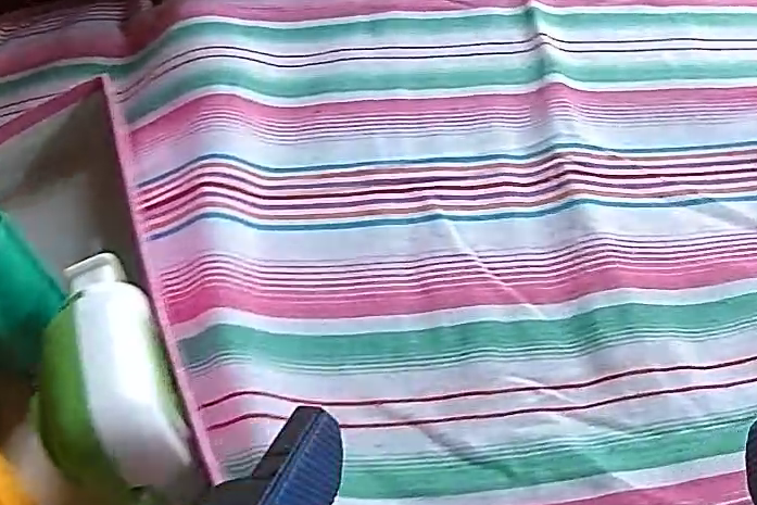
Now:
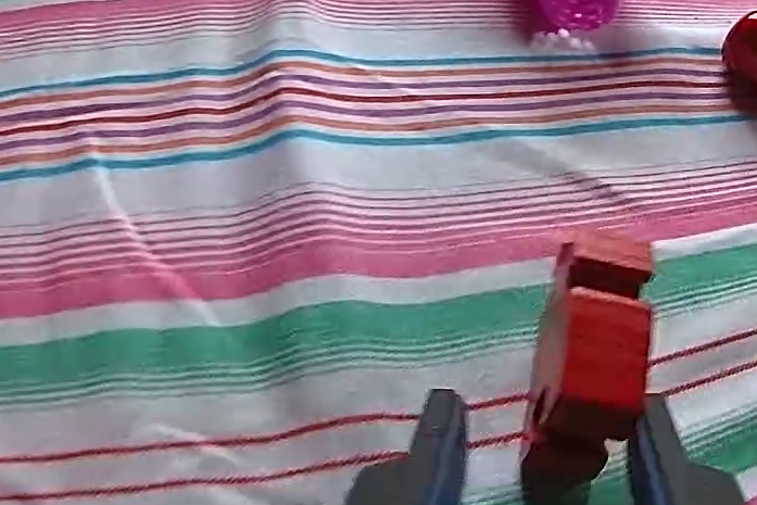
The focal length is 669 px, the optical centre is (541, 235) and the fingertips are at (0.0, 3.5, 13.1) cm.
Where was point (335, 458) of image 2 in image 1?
[626, 394]
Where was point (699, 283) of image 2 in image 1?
out of view
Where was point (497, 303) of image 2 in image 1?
[719, 306]
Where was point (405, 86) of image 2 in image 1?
[647, 167]
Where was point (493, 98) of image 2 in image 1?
[704, 175]
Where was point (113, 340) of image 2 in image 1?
[477, 327]
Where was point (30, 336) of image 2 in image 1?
[412, 325]
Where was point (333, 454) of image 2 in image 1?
[625, 392]
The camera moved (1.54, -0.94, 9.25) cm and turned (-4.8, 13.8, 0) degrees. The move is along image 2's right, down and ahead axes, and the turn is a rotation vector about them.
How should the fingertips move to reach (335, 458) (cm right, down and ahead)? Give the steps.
Match in image 1: (626, 394)
Lens distortion: too large to triangulate
Depth by eye ≈ 11.8 cm
Right of the camera ≈ -3.9 cm
Down from the camera ≈ 4.2 cm
Offset = (right, down, depth) − fingertips = (-3.9, 4.2, 11.8) − (0.0, 3.5, 13.1) = (-3.9, 0.7, -1.3) cm
Between the fingers? maybe
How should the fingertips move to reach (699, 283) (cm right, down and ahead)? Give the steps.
Match in image 1: out of view, so can't triangulate
Depth by eye ≈ 16.8 cm
Right of the camera = (x − centre x) × depth ÷ focal length = (699 − 541) × 16.8 ÷ 669 = 4.0 cm
Down from the camera = (y − centre y) × depth ÷ focal length = (283 − 235) × 16.8 ÷ 669 = 1.2 cm
Offset = (right, down, depth) − fingertips = (4.0, 1.2, 16.8) − (0.0, 3.5, 13.1) = (4.0, -2.3, 3.7) cm
Between the fingers? no
